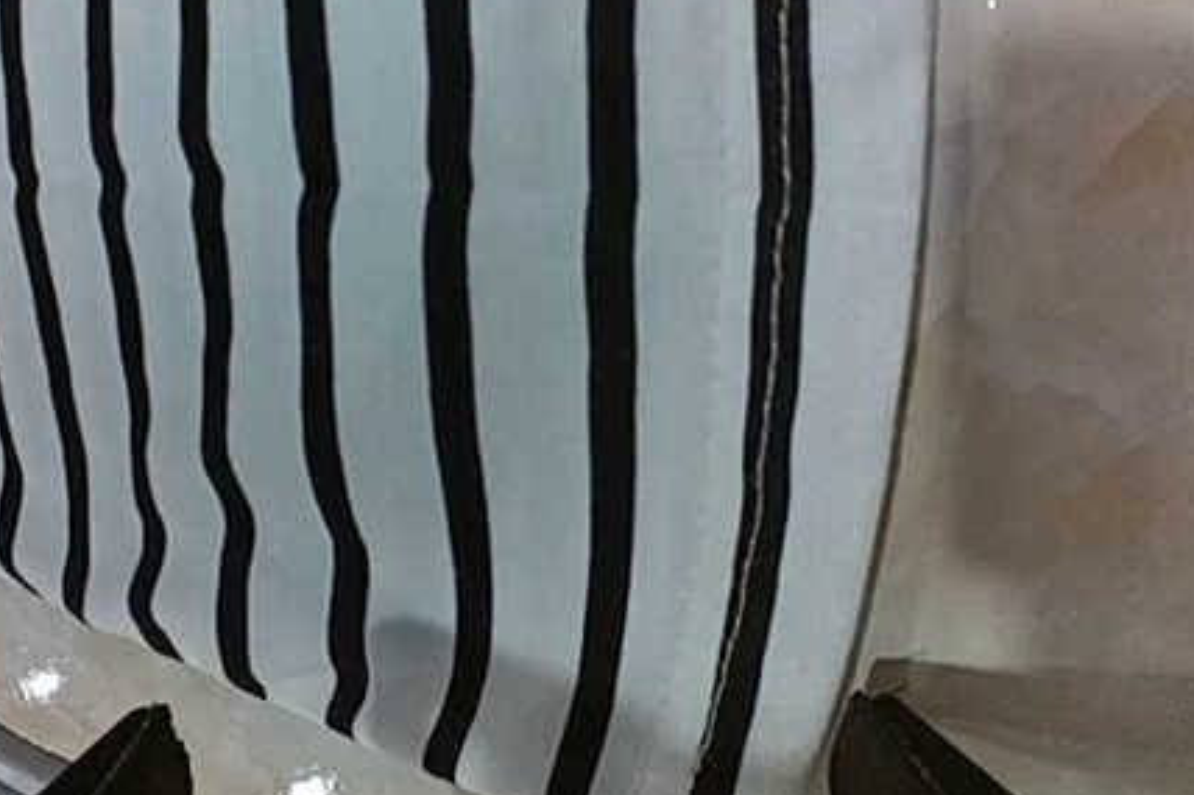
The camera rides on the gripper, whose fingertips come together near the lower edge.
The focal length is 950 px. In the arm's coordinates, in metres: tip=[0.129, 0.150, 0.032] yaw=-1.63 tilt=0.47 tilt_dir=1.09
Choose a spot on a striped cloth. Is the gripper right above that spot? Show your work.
Striped cloth: pixel (269, 101)
Spot straight below the gripper: (586, 652)
Offset right in the image ~ -0.041 m
Offset up in the image ~ 0.067 m
Image right, in the arm's axes = (cos(yaw), sin(yaw)) = (cos(-1.63), sin(-1.63)) = (-0.059, -0.998)
Image up, in the arm's axes = (-sin(yaw), cos(yaw)) = (0.998, -0.059)
Move = offset right * image right + offset up * image up = -0.041 * (-0.059, -0.998) + 0.067 * (0.998, -0.059) = (0.069, 0.037) m
New position = tip + move = (0.129, 0.150) + (0.069, 0.037) = (0.198, 0.187) m
Length of the move = sqrt(0.069**2 + 0.037**2) = 0.078 m
Lined up (within 0.02 m)? 0.078 >= 0.02, so no
